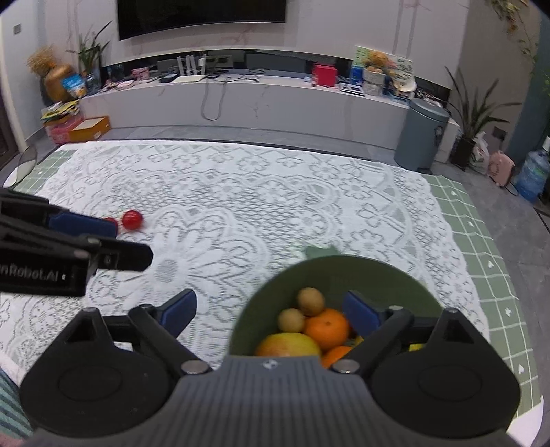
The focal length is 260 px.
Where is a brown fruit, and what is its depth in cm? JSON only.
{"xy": [310, 298], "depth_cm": 23.1}
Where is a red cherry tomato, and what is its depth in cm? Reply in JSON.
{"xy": [132, 219], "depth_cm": 34.1}
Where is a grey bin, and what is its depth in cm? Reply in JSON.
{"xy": [426, 121], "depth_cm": 108.6}
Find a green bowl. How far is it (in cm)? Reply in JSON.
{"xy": [382, 284], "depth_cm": 23.2}
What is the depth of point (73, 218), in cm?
13.5
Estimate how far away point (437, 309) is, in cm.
19.4
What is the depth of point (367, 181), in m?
0.470
